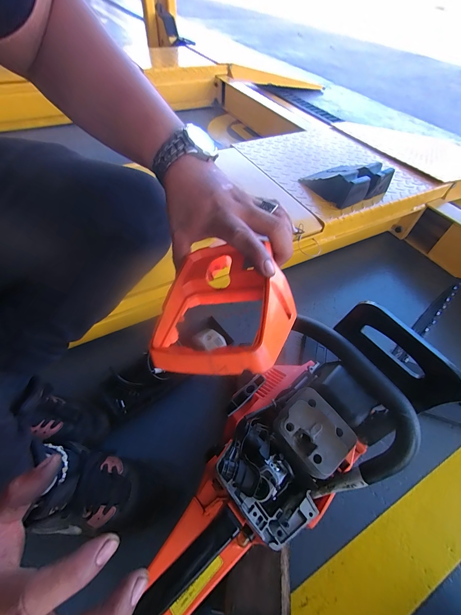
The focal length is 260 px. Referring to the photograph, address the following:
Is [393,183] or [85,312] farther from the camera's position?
[393,183]

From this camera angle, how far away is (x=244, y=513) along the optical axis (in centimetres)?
30.7

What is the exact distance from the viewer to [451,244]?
779mm

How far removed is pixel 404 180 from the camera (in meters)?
0.785

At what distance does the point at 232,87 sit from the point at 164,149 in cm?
159.2

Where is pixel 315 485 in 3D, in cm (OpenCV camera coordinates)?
(11.0, 23.1, 34.1)

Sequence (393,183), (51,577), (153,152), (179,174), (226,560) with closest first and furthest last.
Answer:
(51,577), (179,174), (153,152), (226,560), (393,183)

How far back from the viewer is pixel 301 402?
1.142ft

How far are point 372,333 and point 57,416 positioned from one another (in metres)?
0.507

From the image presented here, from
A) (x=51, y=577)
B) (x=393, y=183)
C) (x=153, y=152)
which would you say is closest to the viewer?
(x=51, y=577)

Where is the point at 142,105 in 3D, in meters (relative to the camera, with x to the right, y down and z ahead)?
(-0.093, -0.212, 0.274)

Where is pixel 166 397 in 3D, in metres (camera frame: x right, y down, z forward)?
(-0.136, 0.191, 0.556)

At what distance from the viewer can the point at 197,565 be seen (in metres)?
0.282

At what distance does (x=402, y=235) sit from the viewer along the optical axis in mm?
890

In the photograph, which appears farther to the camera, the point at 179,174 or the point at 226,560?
the point at 226,560

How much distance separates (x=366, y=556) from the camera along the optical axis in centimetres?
41.8

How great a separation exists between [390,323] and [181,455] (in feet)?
1.319

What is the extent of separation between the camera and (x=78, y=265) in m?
0.389

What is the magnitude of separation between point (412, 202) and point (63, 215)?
2.861 ft

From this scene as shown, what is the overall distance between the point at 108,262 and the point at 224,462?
328 mm

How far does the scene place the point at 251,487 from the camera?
0.986ft

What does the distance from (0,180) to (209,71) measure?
1.790 m

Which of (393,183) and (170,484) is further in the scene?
(393,183)
